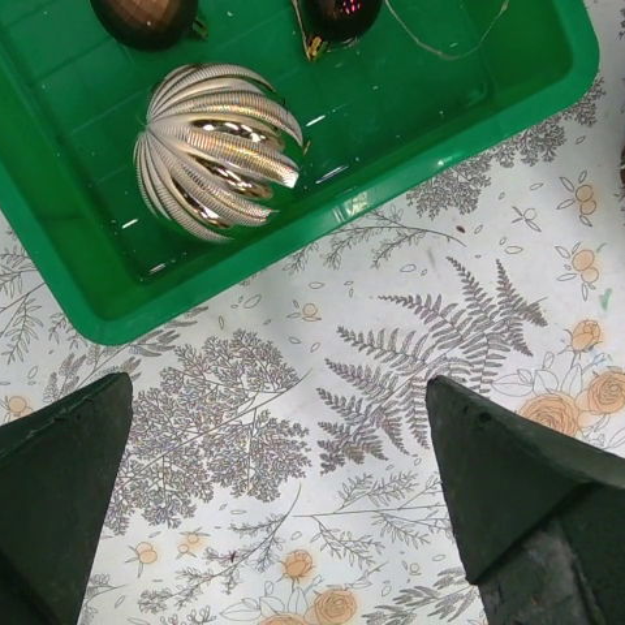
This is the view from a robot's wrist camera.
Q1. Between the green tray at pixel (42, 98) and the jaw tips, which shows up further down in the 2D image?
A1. the jaw tips

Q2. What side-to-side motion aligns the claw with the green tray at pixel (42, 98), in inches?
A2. 4.8 in to the left

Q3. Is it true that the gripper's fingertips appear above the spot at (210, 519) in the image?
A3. yes

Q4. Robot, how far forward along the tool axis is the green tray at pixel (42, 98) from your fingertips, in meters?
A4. 0.167 m

